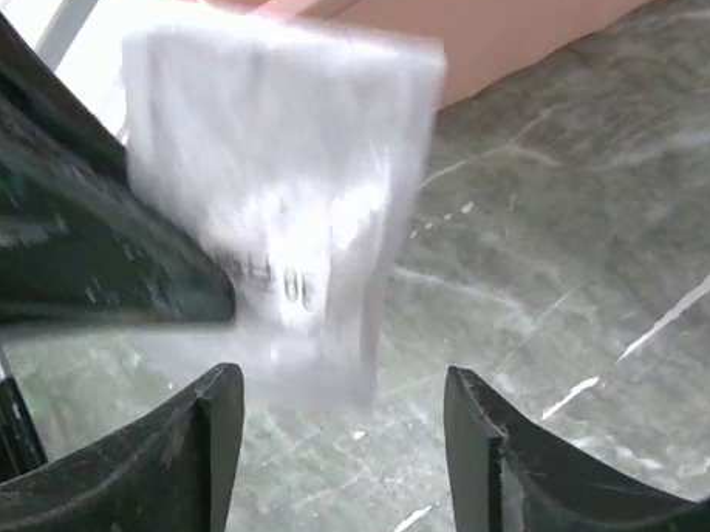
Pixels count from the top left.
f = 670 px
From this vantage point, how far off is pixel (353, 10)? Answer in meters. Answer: 0.223 meters
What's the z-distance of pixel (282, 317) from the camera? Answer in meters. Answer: 0.147 meters
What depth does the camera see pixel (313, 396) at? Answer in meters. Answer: 0.158 meters
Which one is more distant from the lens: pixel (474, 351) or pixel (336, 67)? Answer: Pixel (474, 351)
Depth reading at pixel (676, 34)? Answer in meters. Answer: 0.295 meters
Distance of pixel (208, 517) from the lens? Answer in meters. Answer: 0.119 meters
